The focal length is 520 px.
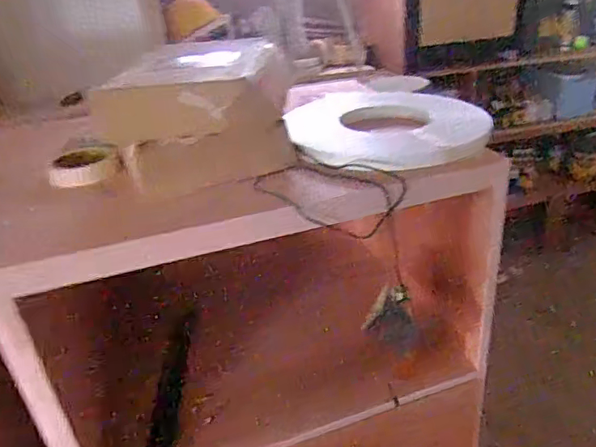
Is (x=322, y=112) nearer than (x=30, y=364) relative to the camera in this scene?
No

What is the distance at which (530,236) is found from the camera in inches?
91.57

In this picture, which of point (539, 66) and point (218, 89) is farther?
point (539, 66)

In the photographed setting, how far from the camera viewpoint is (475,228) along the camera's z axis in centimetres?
81.3

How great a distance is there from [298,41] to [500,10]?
83.9cm

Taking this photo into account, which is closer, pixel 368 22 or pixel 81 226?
pixel 81 226

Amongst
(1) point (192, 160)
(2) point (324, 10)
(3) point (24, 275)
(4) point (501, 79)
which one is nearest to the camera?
(3) point (24, 275)

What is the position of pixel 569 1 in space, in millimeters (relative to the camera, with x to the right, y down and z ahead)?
(1082, -887, 2015)

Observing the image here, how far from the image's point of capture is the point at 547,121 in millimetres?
2269

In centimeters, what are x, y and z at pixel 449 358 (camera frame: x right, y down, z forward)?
(25.9, 23.0, 86.4)

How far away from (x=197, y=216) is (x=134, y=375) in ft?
0.775

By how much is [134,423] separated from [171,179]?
34.4cm

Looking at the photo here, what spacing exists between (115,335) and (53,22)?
1393 millimetres

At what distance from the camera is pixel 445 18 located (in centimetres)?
212.4

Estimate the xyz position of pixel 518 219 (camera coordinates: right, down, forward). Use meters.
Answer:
(1.044, -0.022, 2.385)

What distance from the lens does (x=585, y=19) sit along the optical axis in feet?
7.480

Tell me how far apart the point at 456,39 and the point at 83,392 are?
1.978 m

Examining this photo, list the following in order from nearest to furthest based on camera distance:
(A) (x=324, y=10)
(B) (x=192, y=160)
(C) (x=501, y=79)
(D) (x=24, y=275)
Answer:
(D) (x=24, y=275)
(B) (x=192, y=160)
(A) (x=324, y=10)
(C) (x=501, y=79)

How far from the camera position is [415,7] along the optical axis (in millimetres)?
1942

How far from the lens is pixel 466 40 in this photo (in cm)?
215.5

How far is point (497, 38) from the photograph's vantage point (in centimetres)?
212.8

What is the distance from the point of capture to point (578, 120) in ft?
7.395

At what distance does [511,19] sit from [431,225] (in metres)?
1.650
